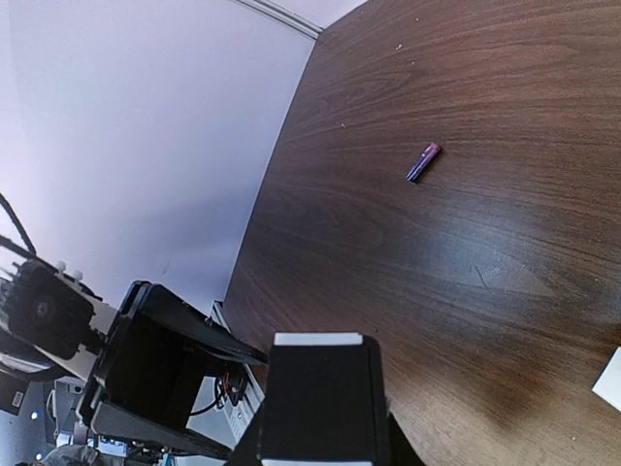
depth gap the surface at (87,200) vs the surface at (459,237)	34.9 centimetres.
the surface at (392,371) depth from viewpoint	26.1 centimetres.
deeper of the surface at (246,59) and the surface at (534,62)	The surface at (246,59).
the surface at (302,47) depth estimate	74.6 centimetres.
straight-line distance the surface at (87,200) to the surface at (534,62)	78.0 centimetres.
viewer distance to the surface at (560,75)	18.5 centimetres.
